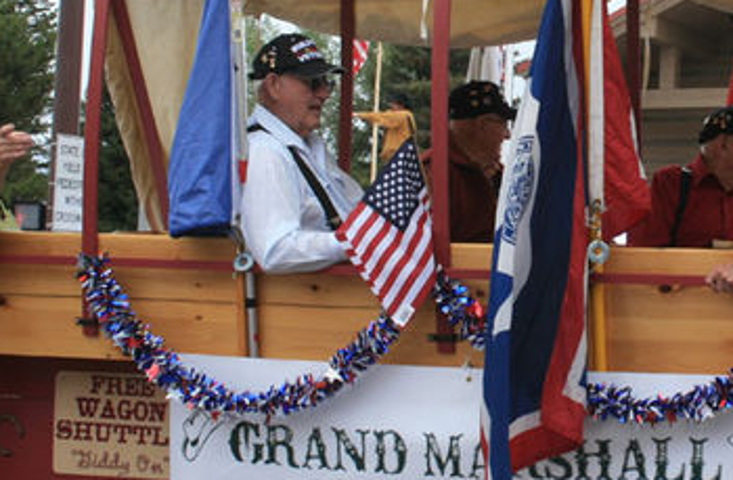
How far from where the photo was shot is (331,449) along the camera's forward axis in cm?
428

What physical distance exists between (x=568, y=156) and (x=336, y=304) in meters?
0.89

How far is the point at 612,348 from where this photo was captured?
396cm

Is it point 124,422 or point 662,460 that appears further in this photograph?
point 124,422

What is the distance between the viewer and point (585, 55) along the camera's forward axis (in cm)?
385

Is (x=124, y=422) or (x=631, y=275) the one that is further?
(x=124, y=422)

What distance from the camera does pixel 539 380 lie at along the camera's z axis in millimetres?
3827

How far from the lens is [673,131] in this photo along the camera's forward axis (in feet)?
45.2

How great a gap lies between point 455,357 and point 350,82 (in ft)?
8.94

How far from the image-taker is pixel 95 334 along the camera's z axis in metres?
4.52

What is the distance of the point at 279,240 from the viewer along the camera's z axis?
4215 millimetres

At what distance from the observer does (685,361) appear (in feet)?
12.8

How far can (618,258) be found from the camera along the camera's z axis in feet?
12.9

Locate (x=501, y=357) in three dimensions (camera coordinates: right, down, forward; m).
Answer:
(0.36, 0.31, 3.69)

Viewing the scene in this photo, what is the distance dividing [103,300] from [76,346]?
0.24m

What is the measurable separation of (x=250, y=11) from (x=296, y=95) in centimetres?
214

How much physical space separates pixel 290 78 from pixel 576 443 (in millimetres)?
1636

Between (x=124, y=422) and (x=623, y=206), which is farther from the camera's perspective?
(x=124, y=422)

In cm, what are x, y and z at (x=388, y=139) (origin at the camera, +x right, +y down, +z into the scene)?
(13, -60, 825)

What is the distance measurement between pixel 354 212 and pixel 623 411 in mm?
944

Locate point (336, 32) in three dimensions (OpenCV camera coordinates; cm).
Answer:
(-15, -100, 674)
